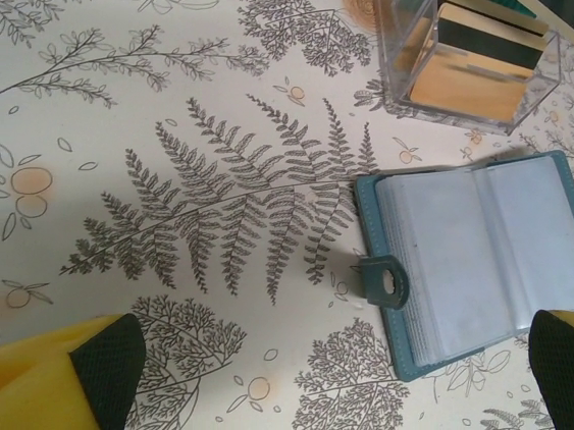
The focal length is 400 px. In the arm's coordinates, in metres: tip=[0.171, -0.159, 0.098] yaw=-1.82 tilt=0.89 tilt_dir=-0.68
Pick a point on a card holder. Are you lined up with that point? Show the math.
Card holder: pixel (404, 338)
Where the gripper would land if it went straight down: (241, 329)
Offset right in the image ≈ 0.080 m
Offset up in the image ≈ -0.005 m
Image right, in the arm's axes = (cos(yaw), sin(yaw)) = (cos(-1.82), sin(-1.82)) = (-0.247, -0.969)
Image up, in the arm's axes = (-sin(yaw), cos(yaw)) = (0.969, -0.247)
Move = offset right × image right + offset up × image up = 0.080 × (-0.247, -0.969) + (-0.005) × (0.969, -0.247) = (-0.025, -0.076) m
Goal = tip + move = (0.171, -0.159) + (-0.025, -0.076) = (0.146, -0.235) m
Distance to move = √((-0.025)² + (-0.076)²) = 0.080 m
Lined up (within 0.02 m)? 0.080 ≥ 0.02, so no
